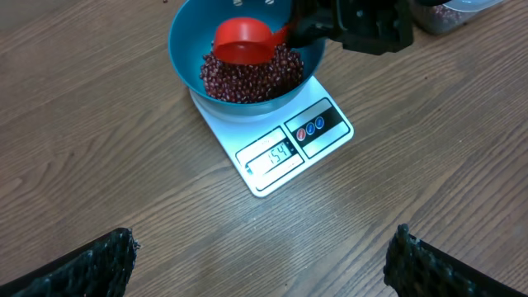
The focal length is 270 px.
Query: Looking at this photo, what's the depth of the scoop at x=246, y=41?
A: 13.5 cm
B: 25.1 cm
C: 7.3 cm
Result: B
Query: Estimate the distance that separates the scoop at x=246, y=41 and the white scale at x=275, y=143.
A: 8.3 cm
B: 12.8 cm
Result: B
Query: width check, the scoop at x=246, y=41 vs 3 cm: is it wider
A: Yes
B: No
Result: A
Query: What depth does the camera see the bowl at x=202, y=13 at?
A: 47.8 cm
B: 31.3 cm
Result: B
